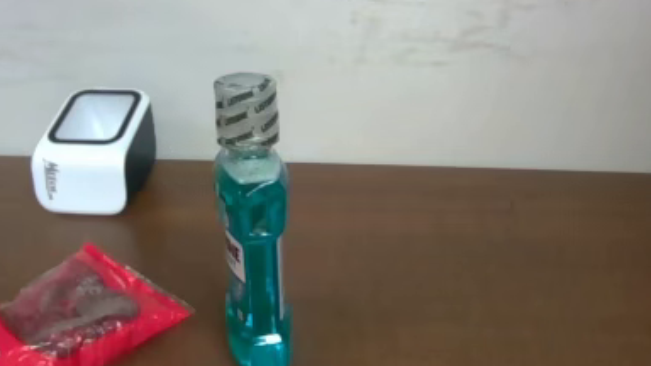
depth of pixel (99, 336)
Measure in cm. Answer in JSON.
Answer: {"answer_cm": 32.6}
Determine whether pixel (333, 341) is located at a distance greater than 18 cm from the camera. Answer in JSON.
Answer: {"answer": true}
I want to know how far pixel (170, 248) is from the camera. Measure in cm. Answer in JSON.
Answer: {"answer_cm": 46.9}
